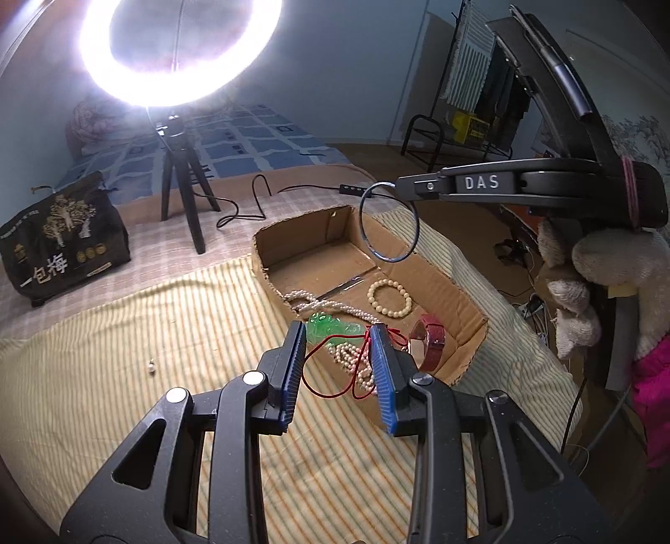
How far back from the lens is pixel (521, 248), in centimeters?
103.3 cm
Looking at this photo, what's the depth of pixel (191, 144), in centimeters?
30.8 cm
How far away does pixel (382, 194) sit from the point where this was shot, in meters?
0.555 m
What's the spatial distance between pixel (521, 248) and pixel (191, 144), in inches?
53.2 in
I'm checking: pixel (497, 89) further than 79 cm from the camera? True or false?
true
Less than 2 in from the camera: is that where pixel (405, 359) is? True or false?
false
